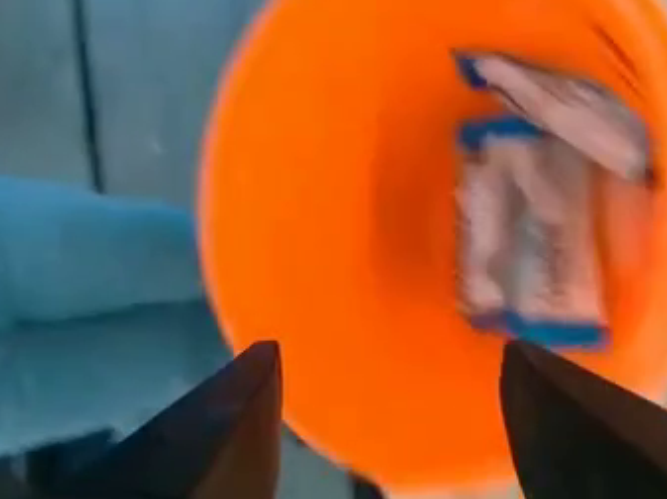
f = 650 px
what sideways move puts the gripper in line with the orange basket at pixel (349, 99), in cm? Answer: 0.7 cm left.
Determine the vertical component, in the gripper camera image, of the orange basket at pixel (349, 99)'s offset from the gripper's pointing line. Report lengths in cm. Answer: 2.9 cm up in the tool frame.
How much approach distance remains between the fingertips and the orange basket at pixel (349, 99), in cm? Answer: The orange basket at pixel (349, 99): 13.5 cm.
